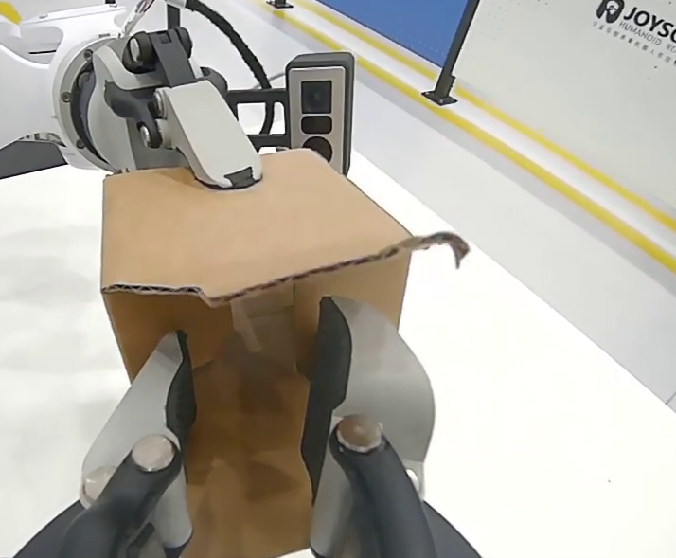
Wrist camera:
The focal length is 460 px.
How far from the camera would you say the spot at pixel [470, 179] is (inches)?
Close to 83 inches.
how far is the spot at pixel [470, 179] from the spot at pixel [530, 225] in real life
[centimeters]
I get 33 centimeters.
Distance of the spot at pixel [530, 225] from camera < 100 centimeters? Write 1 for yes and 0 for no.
0
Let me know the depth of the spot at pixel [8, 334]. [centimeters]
Looks like 36 centimeters.
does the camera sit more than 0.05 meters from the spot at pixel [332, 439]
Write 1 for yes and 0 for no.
1
